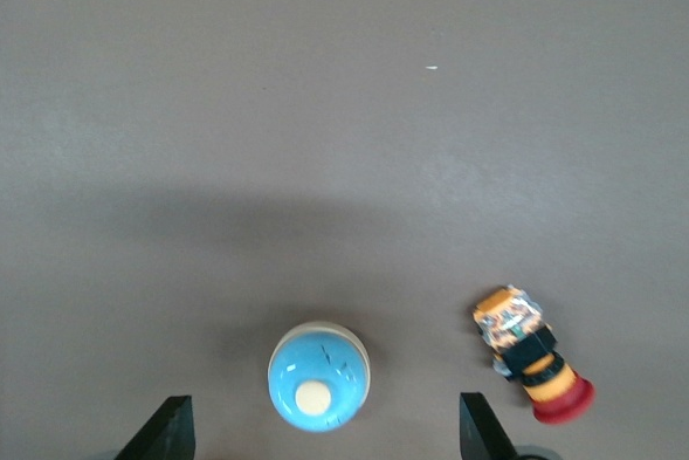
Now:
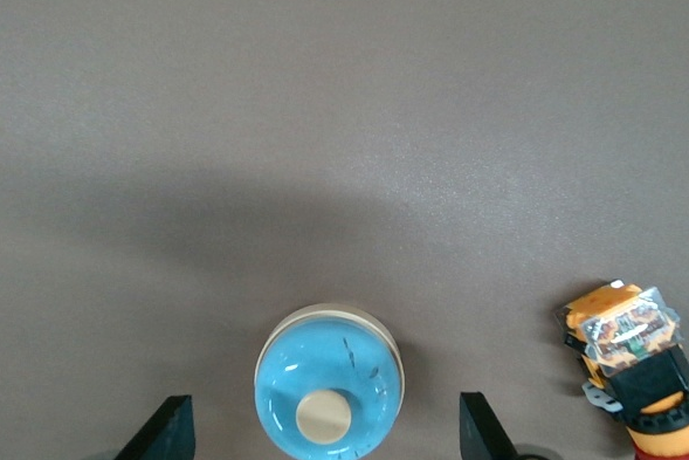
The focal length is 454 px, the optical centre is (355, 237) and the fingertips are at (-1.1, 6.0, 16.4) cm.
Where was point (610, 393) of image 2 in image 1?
[503, 363]
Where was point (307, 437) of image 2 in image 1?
[304, 412]
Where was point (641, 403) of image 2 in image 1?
[521, 367]
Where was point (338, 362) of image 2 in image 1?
[319, 361]
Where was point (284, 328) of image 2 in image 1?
[287, 339]
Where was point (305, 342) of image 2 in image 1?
[299, 349]
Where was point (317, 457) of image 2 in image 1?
[313, 425]
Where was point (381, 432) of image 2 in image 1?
[355, 405]
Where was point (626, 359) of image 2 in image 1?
[510, 340]
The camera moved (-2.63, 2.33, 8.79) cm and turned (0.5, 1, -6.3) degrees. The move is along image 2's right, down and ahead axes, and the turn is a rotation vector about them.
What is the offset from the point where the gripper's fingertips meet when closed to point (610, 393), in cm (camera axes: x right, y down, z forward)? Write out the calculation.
In image 1: (503, 363)
Lens distortion: small
Without the rotation = (503, 363) rotated by (-0.5, -1, 6.3) degrees = (480, 382)
Shift in x = 480 − 610 = -130 px
Pixels from centre = 480 − 355 = 125 px
Depth = (focal length × move right − pixels from centre × move ahead) / shift = (454 × (-2.63) − 125 × 8.79) / (-130) = (-1194.02 − 1098.75) / (-130) = -2292.77 / (-130) = 17.6 cm
Right of the camera = (x − centre x) × depth / focal length = (610 − 355) × 17.6 / 454 = 9.9 cm
Down from the camera = (y − centre y) × depth / focal length = (393 − 237) × 17.6 / 454 = 6.0 cm
From the fingertips = (right, down, depth) − fingertips = (9.9, 6.0, 17.6) − (-1.1, 6.0, 16.4) = (11.0, 0.0, 1.2) cm
If I closed now, would that point be between the fingertips? no
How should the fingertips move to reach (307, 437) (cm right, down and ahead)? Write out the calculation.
In image 1: (304, 412)
Lens distortion: small
Without the rotation = (304, 412) rotated by (-0.5, -1, 6.3) degrees = (277, 410)
Shift in x = 277 − 307 = -30 px
Pixels from centre = 277 − 355 = -78 px
Depth = (focal length × move right − pixels from centre × move ahead) / shift = (454 × (-2.63) − (-78) × 8.79) / (-30) = (-1194.02 − (-685.62)) / (-30) = -508.4 / (-30) = 16.9 cm
Right of the camera = (x − centre x) × depth / focal length = (307 − 355) × 16.9 / 454 = -1.8 cm
Down from the camera = (y − centre y) × depth / focal length = (437 − 237) × 16.9 / 454 = 7.4 cm
From the fingertips = (right, down, depth) − fingertips = (-1.8, 7.4, 16.9) − (-1.1, 6.0, 16.4) = (-0.7, 1.4, 0.5) cm
If I closed now, would that point be between the fingertips? maybe
